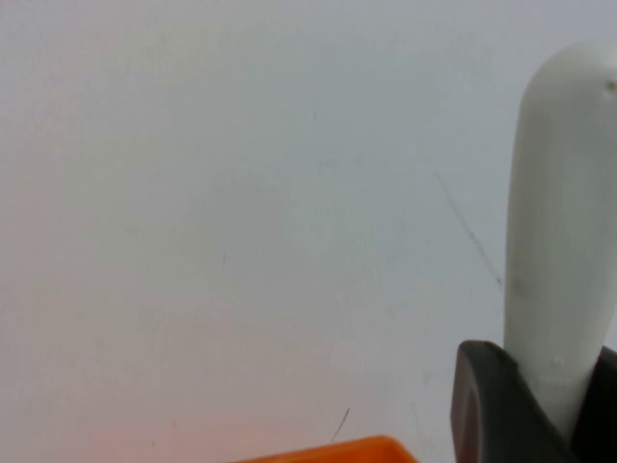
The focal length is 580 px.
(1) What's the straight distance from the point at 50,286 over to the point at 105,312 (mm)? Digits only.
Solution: 30
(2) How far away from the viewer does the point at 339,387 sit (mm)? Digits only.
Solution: 387
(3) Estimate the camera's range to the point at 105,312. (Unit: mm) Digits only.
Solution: 302
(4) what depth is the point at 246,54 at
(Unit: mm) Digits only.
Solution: 296
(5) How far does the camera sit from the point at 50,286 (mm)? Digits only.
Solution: 286
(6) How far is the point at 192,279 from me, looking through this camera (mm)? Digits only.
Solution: 318
